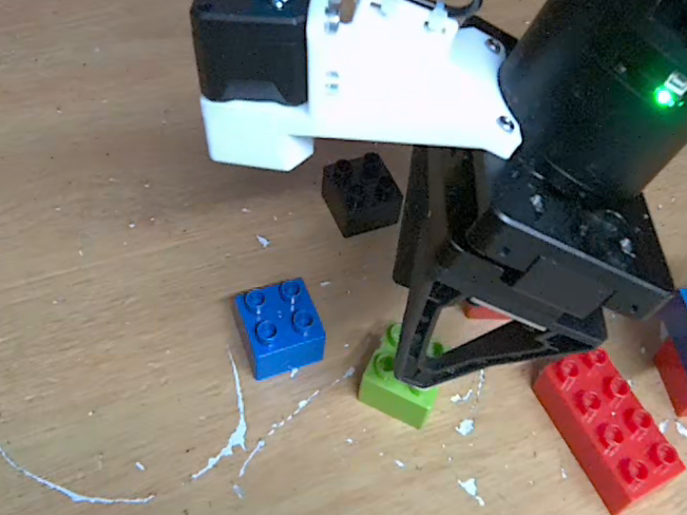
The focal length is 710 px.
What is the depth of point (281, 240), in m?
0.354
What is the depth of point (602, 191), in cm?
20.8
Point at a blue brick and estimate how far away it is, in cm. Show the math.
Position in the image: (280, 317)
Opposite edges: (243, 338), (318, 317)
Apparent span = sqrt((318 - 243)^2 + (338 - 317)^2) = 78 px
Physical span: about 3.3 cm
Distance = focal length * physical span / apparent span = 710 * 3.3 / 78 = 30.0 cm
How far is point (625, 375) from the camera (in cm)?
34.4
